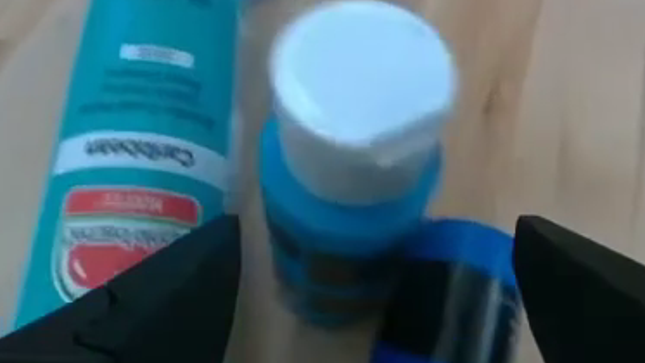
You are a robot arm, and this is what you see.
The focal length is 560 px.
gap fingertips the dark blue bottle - 3 cm
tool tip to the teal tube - 6 cm
